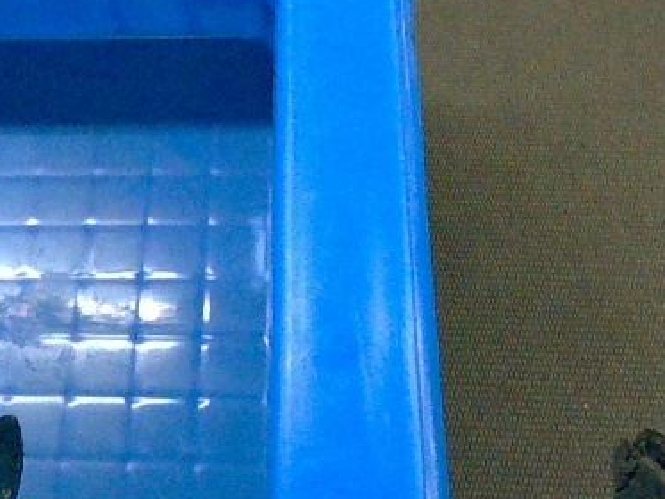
The image puts the spot at (20,170) at a depth of 26.3 cm.
The spot at (259,47) and the box at (25,307) differ in depth, and the closer of them is the box at (25,307).
The camera sees the spot at (489,0) at a depth of 33.0 cm.
The z-distance from the camera to the spot at (188,403) is 22.9 cm.
The distance separating the spot at (197,72) and the box at (25,307) is roughly 11.3 cm.
The range from the camera to the spot at (197,72) is 28.1 cm.
The distance from the camera to the spot at (644,148) is 29.7 cm.
